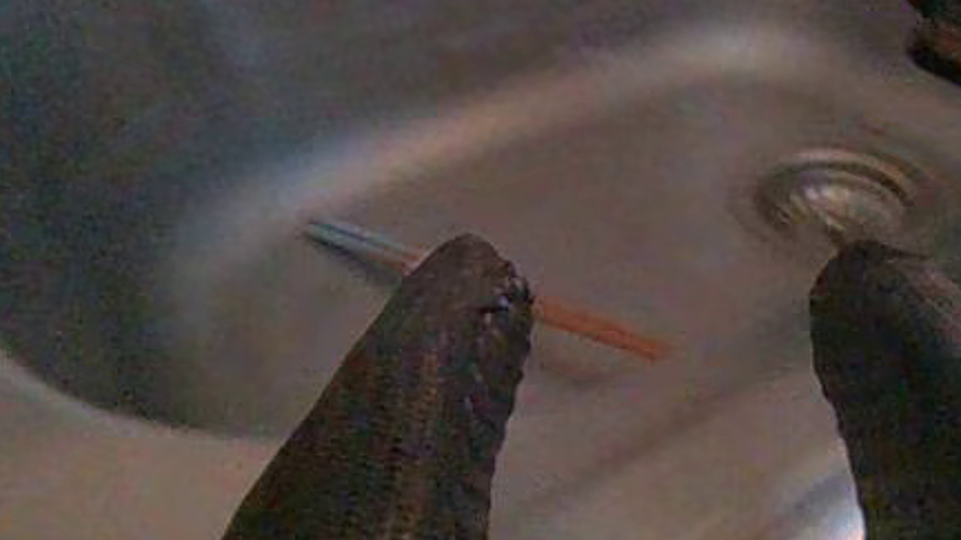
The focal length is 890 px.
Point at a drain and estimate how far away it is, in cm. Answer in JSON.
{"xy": [828, 192], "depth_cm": 49.6}
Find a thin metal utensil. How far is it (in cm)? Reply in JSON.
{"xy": [336, 234], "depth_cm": 46.0}
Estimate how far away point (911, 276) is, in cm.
8.6
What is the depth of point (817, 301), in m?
0.10
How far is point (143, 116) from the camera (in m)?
0.39
